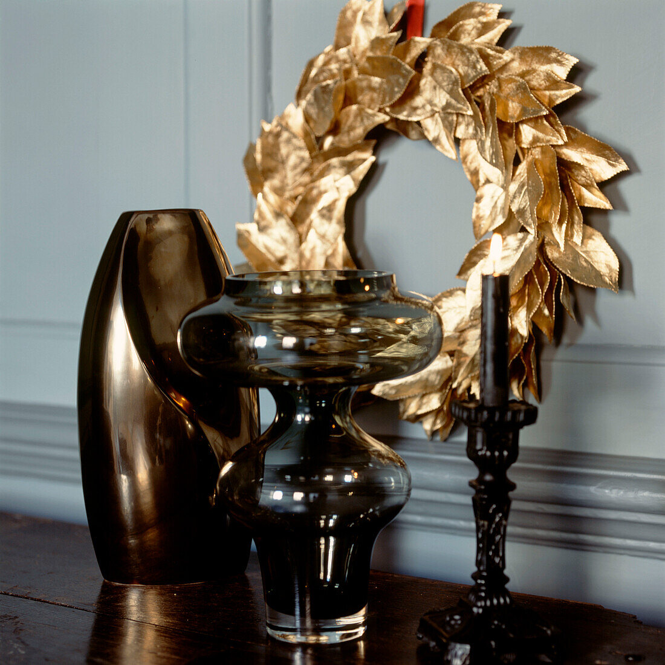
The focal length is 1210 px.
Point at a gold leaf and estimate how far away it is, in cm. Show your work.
Pixel: (550, 187)
Edges: (543, 145), (562, 248)
Size in pixels = sqrt((562 - 543)**2 + (248 - 145)**2) = 105 px
True size ~ 9.1 cm
Distance = focal length * true size / size in pixels = 1210 * 9.1 / 105 = 104.9 cm
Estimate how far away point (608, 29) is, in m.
1.046
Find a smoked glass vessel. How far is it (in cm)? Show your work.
Pixel: (312, 432)
Edges: (310, 272), (318, 642)
Size in pixels = sqrt((318 - 310)**2 + (642 - 272)**2) = 370 px
True size ~ 27.9 cm
Distance = focal length * true size / size in pixels = 1210 * 27.9 / 370 = 91.2 cm
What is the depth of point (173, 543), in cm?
104.2
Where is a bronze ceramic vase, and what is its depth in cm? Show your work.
Pixel: (158, 409)
Edges: (150, 212), (164, 582)
Size in pixels = sqrt((164 - 150)**2 + (582 - 212)**2) = 370 px
True size ~ 31.9 cm
Distance = focal length * true size / size in pixels = 1210 * 31.9 / 370 = 104.3 cm
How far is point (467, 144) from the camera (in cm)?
108.9
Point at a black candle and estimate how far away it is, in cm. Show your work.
Pixel: (493, 336)
Edges: (493, 405), (496, 233)
Size in pixels = sqrt((496 - 493)**2 + (405 - 233)**2) = 172 px
True size ~ 12.3 cm
Distance = focal length * true size / size in pixels = 1210 * 12.3 / 172 = 86.5 cm
